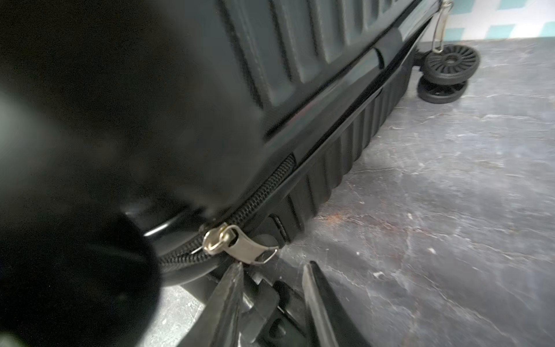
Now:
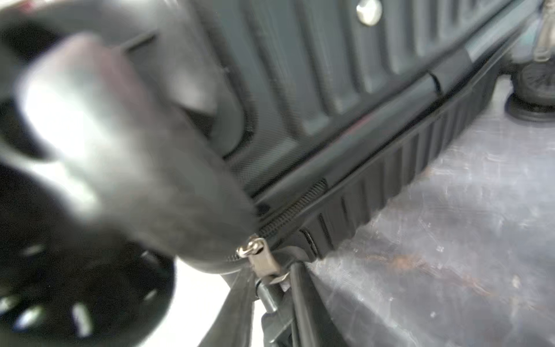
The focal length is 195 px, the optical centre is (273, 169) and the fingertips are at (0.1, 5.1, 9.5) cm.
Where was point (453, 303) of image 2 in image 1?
[371, 240]
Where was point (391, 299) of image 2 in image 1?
[327, 249]
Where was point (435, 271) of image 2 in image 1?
[359, 219]
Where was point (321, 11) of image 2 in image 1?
out of view
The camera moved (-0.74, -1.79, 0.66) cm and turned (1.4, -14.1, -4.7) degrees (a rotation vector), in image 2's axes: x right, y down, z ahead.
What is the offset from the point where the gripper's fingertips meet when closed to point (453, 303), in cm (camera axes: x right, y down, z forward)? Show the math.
Match in image 1: (371, 240)
Lens distortion: small, but non-square pixels can throw off triangulation
Depth by eye ~ 14.0 cm
Right of the camera ~ 13.0 cm
Down from the camera ~ 9.0 cm
Offset = (right, down, depth) - fingertips = (13.0, 9.0, 14.0) - (0.1, 5.1, 9.5) = (12.9, 3.9, 4.5) cm
Between the fingers? no
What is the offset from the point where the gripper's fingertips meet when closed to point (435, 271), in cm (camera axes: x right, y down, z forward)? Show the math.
Match in image 1: (359, 219)
Lens distortion: small, but non-square pixels can throw off triangulation
Depth by eye ~ 15.6 cm
Right of the camera ~ 13.0 cm
Down from the camera ~ 7.6 cm
Offset = (right, down, depth) - fingertips = (13.0, 7.6, 15.6) - (0.1, 5.1, 9.5) = (12.9, 2.5, 6.1) cm
Between the fingers? no
